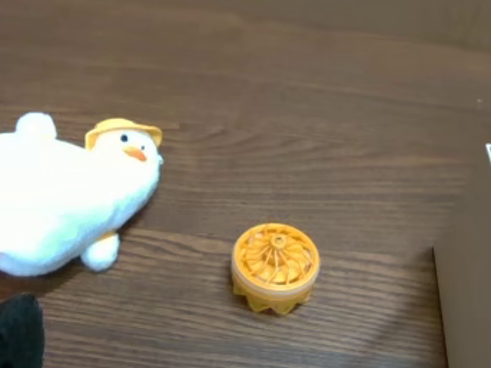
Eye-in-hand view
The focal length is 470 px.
### Give me the fingertip distance to the yellow disc. [cm]
Around 18 centimeters

### Relative to the hand, does the duck fall on the left or right?
Left

